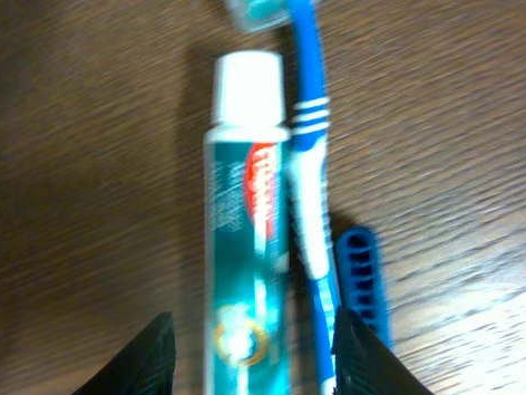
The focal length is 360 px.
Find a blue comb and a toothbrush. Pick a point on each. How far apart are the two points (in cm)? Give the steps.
Blue comb: at (359, 258), depth: about 10.8 cm
Toothbrush: at (307, 162), depth: about 10.3 cm
Difference across the image: about 3.3 cm
Depth difference = 10.8 - 10.3 = 0.5 cm
Straight-line distance = sqrt(difference across the image^2 + depth difference^2) = sqrt(3.3^2 + 0.5^2) = 3.3 cm
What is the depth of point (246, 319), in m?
0.100
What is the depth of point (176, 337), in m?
0.122
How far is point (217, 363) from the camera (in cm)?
10.5
